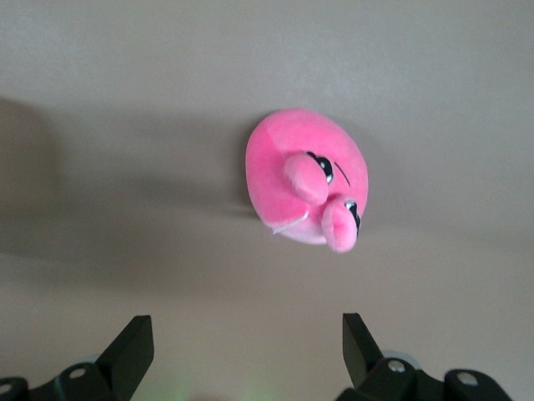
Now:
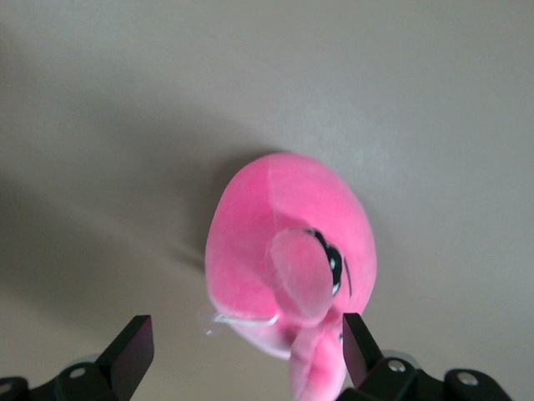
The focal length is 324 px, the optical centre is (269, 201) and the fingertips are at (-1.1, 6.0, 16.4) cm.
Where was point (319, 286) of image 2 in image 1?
[318, 178]
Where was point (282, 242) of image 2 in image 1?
[289, 164]
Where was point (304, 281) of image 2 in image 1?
[308, 178]
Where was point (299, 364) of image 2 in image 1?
[327, 228]
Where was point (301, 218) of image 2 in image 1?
[298, 149]
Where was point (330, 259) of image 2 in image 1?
[320, 162]
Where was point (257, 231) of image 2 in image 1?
[275, 167]
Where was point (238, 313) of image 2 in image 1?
[285, 221]
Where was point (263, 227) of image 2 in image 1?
[278, 163]
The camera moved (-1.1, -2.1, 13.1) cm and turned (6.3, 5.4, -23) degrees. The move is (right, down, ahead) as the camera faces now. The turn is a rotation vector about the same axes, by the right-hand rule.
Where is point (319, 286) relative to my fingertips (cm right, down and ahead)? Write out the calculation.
Match in image 1: (318, 178)
Lens distortion: small
Without the rotation = (318, 178) rotated by (-6.3, -5.4, 23) degrees = (286, 228)
Disparity in y = 228 - 286 = -58 px
Pixels from centre = 228 - 201 = 27 px
Depth = (focal length * move down - pixels from centre * move ahead) / disparity = (324 * (-2.1) - 27 * 13.1) / (-58) = (-680.4 - 353.7) / (-58) = -1034.1 / (-58) = 17.8 cm
Right of the camera = (x - centre x) * depth / focal length = (319 - 269) * 17.8 / 324 = 2.7 cm
Down from the camera = (y - centre y) * depth / focal length = (286 - 201) * 17.8 / 324 = 4.7 cm
From the fingertips = (right, down, depth) - fingertips = (2.7, 4.7, 17.8) - (-1.1, 6.0, 16.4) = (3.8, -1.3, 1.4) cm
Between the fingers? no
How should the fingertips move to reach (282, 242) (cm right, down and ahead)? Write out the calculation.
Match in image 1: (289, 164)
Lens distortion: small
Without the rotation = (289, 164) rotated by (-6.3, -5.4, 23) degrees = (265, 204)
Disparity in y = 204 - 242 = -38 px
Pixels from centre = 204 - 201 = 3 px
Depth = (focal length * move down - pixels from centre * move ahead) / disparity = (324 * (-2.1) - 3 * 13.1) / (-38) = (-680.4 - 39.3) / (-38) = -719.7 / (-38) = 18.9 cm
Right of the camera = (x - centre x) * depth / focal length = (282 - 269) * 18.9 / 324 = 0.8 cm
Down from the camera = (y - centre y) * depth / focal length = (242 - 201) * 18.9 / 324 = 2.4 cm
From the fingertips = (right, down, depth) - fingertips = (0.8, 2.4, 18.9) - (-1.1, 6.0, 16.4) = (1.9, -3.6, 2.5) cm
Between the fingers? no
